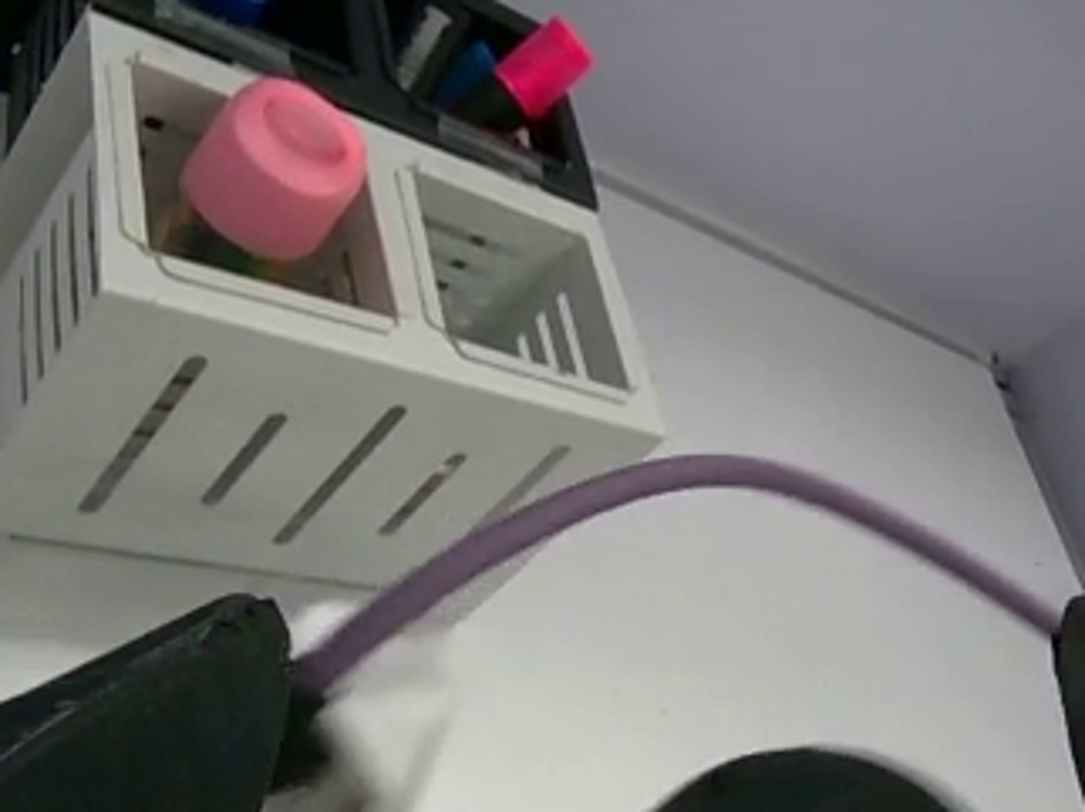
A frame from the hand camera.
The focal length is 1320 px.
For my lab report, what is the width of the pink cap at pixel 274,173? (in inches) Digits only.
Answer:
1.6
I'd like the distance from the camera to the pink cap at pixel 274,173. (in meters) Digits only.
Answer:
0.355
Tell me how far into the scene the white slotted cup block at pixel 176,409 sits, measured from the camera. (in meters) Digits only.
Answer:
0.361
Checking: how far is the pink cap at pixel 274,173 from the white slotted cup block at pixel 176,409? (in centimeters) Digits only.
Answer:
7.0
